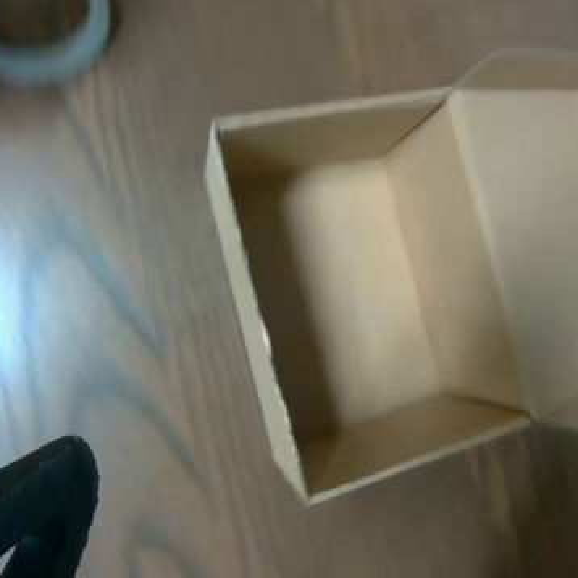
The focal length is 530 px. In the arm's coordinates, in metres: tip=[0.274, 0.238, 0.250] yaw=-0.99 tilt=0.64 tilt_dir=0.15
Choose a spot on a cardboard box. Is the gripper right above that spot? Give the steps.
Cardboard box: at (454, 225)
Going straight down, the gripper lands at: (226, 391)
Error right in the picture ≈ 0.125 m
Error up in the picture ≈ 0.103 m
Picture right, in the arm's axes = (cos(yaw), sin(yaw)) = (cos(-0.99), sin(-0.99)) = (0.549, -0.836)
Picture up, in the arm's axes = (-sin(yaw), cos(yaw)) = (0.836, 0.549)
Move = error right · picture right + error up · picture up = 0.125 · (0.549, -0.836) + 0.103 · (0.836, 0.549) = (0.155, -0.048) m
Target = tip + move = (0.274, 0.238) + (0.155, -0.048) = (0.429, 0.190) m
Distance to move = √(0.155² + (-0.048)²) = 0.162 m
Lined up (within 0.02 m)? 0.162 ≥ 0.02, so no
